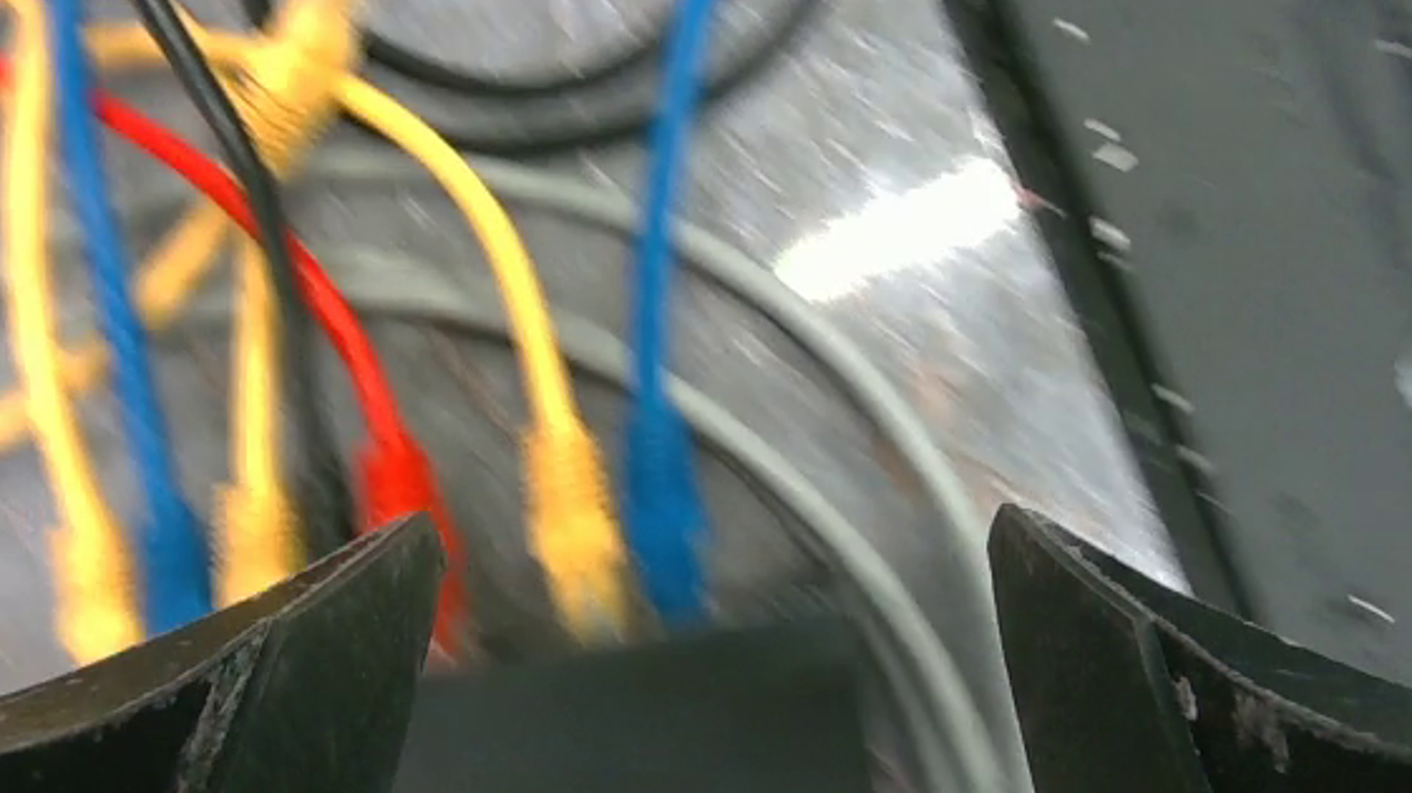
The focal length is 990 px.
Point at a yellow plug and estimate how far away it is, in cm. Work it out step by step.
Pixel: (577, 547)
Endpoints: (531, 545), (617, 524)
Size in pixels = sqrt((617 - 531)^2 + (545 - 524)^2) = 89 px
Physical size ≈ 1.5 cm
Depth = focal length * physical size / size in pixels = 990 * 1.5 / 89 = 16.7 cm
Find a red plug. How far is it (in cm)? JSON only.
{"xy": [398, 484], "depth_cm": 18.7}
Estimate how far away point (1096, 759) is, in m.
0.109
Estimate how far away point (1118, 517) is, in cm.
18.1
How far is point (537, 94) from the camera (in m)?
0.200
